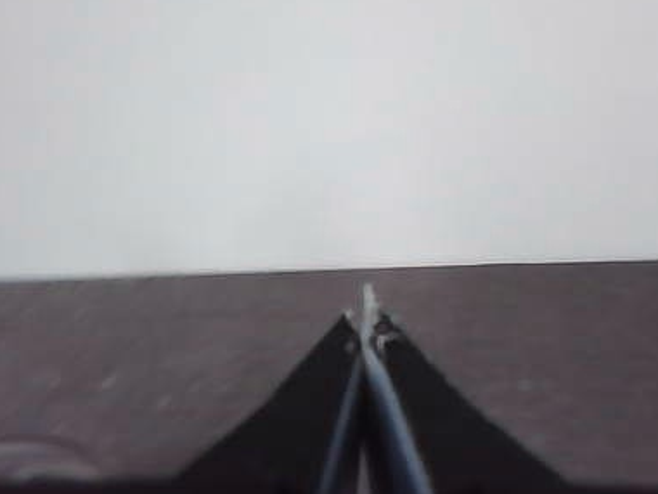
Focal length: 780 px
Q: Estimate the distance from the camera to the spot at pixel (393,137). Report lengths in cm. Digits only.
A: 82.1
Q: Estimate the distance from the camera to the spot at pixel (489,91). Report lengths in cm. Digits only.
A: 76.2
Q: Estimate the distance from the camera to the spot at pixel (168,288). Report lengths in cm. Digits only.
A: 95.5
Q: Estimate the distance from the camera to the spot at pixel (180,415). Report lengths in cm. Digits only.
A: 75.1
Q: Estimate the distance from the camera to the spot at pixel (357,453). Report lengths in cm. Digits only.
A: 11.9
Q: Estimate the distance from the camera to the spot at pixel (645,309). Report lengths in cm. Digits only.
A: 73.8
